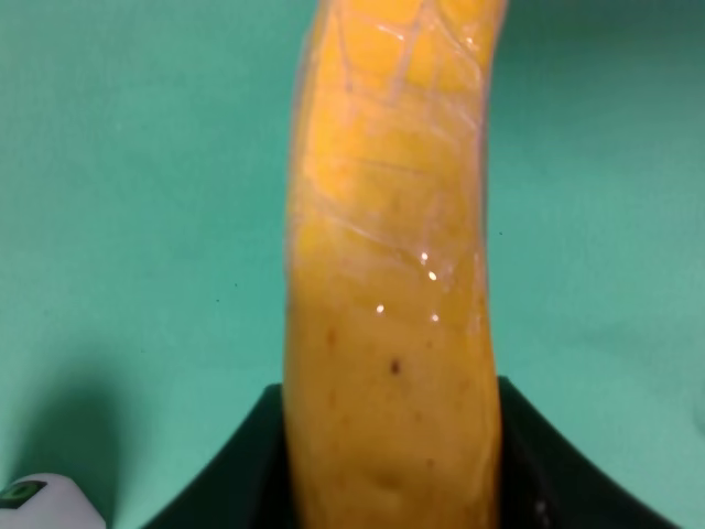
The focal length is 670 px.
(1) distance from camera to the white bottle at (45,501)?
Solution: 305 millimeters
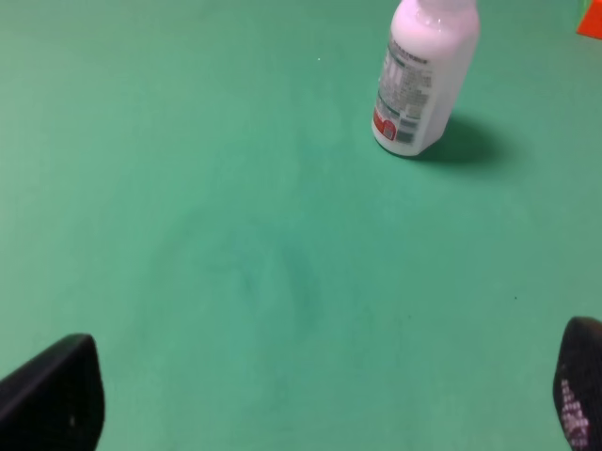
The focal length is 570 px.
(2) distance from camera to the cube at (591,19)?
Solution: 528 millimeters
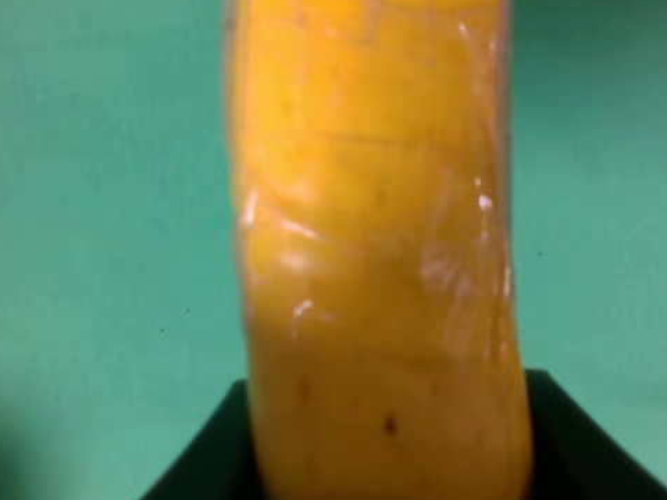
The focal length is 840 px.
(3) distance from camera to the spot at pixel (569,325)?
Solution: 295 millimeters
